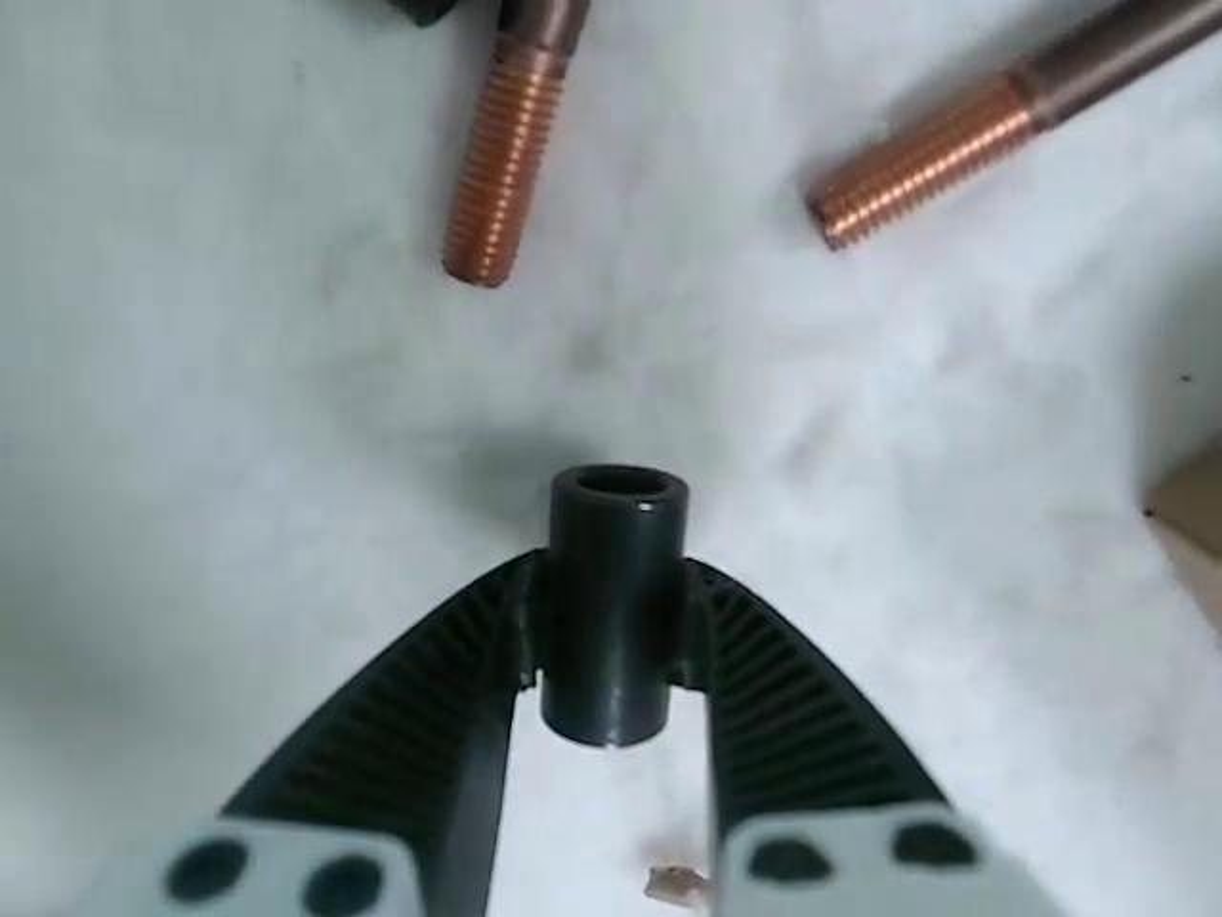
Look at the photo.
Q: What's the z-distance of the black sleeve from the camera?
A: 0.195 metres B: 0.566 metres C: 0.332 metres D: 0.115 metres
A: D
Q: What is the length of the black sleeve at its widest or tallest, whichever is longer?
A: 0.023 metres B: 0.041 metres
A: B
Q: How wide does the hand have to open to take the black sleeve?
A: 0.020 metres
